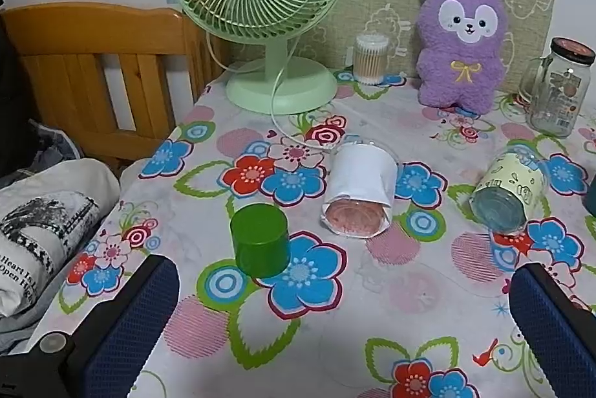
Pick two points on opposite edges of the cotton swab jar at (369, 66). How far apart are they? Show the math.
Real span ≈ 9.0 cm
Edge pixels: (368, 85), (373, 32)
Span in the image = √((373 - 368)² + (85 - 32)²) = 53 px
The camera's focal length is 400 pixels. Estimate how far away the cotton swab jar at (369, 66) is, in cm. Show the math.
Depth = focal length × real span / span in the image = 400 × 9.0 / 53 = 67.9 cm
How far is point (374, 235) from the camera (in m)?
0.39
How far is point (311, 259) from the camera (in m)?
0.36
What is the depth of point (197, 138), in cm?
51.0
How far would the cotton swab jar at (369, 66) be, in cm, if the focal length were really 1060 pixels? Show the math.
Depth = focal length × real span / span in the image = 1060 × 9.0 / 53 = 180.0 cm
